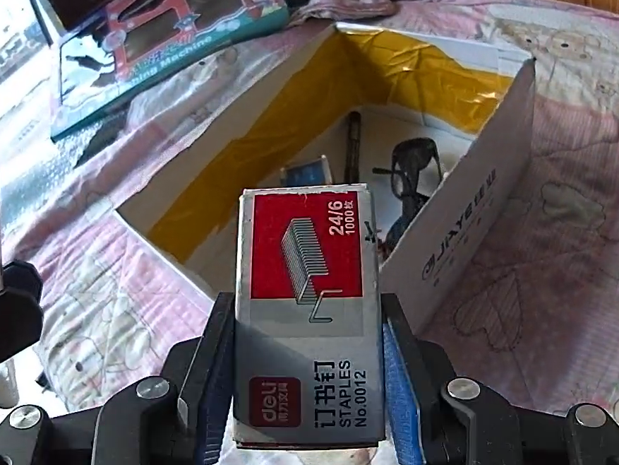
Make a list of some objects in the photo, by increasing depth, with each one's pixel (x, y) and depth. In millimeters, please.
1. white cardboard box: [475, 99], 395 mm
2. black sunglasses: [411, 157], 413 mm

